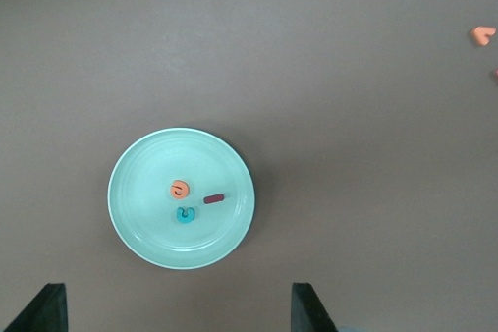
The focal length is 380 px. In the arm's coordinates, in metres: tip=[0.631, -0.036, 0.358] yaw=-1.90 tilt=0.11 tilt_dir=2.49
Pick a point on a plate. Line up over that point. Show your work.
Plate: pixel (193, 157)
Spot straight below the gripper: (205, 144)
Error right in the picture ≈ -0.017 m
Error up in the picture ≈ -0.019 m
Picture right, in the arm's axes = (cos(yaw), sin(yaw)) = (cos(-1.90), sin(-1.90)) = (-0.323, -0.946)
Picture up, in the arm's axes = (-sin(yaw), cos(yaw)) = (0.946, -0.323)
Move = error right × picture right + error up × picture up = -0.017 × (-0.323, -0.946) + (-0.019) × (0.946, -0.323) = (-0.012, 0.022) m
Target = tip + move = (0.631, -0.036) + (-0.012, 0.022) = (0.619, -0.014) m
Distance to move = √((-0.012)² + 0.022²) = 0.025 m
Lined up before moving (within 0.02 m)? 0.025 ≥ 0.02, so no
